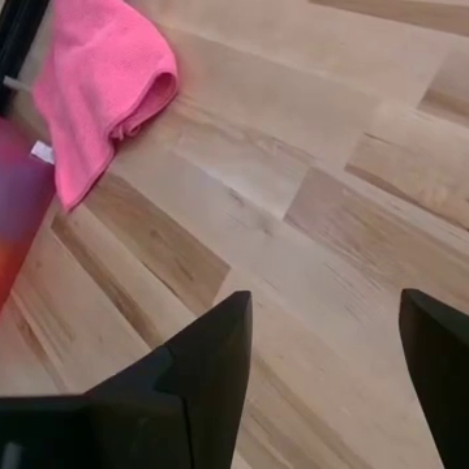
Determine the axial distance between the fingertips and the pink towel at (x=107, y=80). 28.3 centimetres
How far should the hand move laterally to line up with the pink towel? Left by 16.6 centimetres
